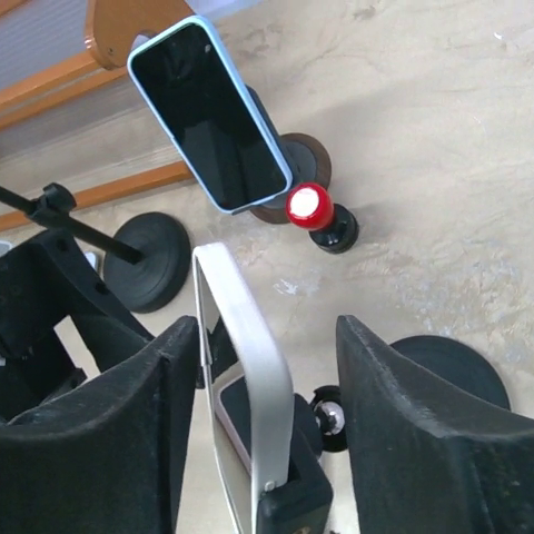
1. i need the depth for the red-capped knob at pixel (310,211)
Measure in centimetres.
about 36.7 cm
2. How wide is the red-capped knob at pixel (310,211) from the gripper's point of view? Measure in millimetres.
about 36 mm
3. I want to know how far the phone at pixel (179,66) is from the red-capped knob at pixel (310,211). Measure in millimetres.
about 145 mm
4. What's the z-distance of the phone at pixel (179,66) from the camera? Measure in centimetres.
about 35.7 cm
